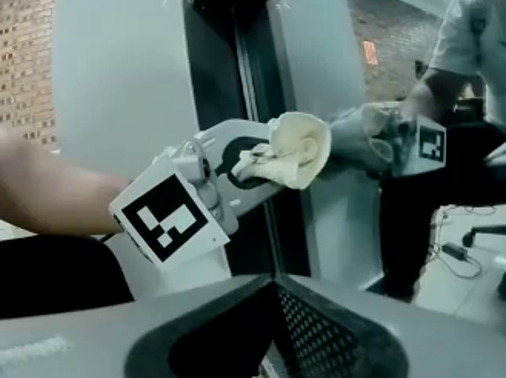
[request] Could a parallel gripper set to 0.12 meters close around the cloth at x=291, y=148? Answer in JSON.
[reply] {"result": true}
